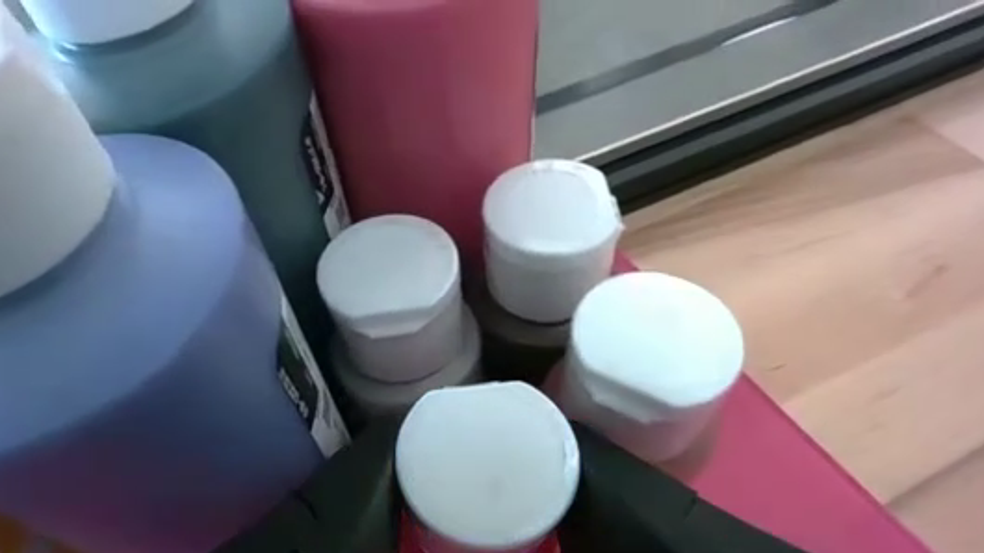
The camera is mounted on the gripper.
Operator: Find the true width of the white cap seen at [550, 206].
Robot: 2.4 centimetres.
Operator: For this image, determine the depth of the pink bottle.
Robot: 10.3 centimetres.
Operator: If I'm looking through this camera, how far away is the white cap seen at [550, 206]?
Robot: 11.6 centimetres.
